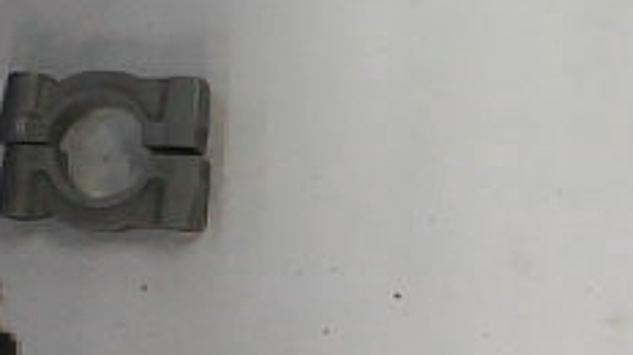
Which side of the image, right or left, is farther from the grey metal clamp block at (x=167, y=184)?
Answer:
right
To bring the grey metal clamp block at (x=167, y=184) to the middle of the view, should the image content be dragged left or right?
Answer:
right
